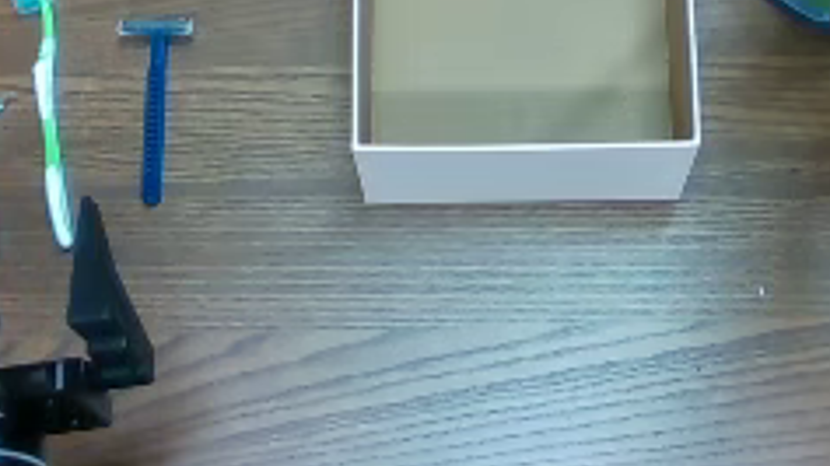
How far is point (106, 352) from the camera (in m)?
0.71
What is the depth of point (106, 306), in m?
0.69
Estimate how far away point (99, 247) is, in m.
0.75
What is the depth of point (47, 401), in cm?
69.6
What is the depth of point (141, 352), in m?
0.73
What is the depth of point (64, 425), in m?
0.73
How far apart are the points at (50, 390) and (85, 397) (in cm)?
2.3
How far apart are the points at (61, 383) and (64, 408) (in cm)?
3.2
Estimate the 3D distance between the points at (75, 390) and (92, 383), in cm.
3.6
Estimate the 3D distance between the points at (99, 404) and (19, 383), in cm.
5.0
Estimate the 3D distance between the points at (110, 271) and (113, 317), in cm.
5.7
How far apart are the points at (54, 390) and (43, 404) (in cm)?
2.0
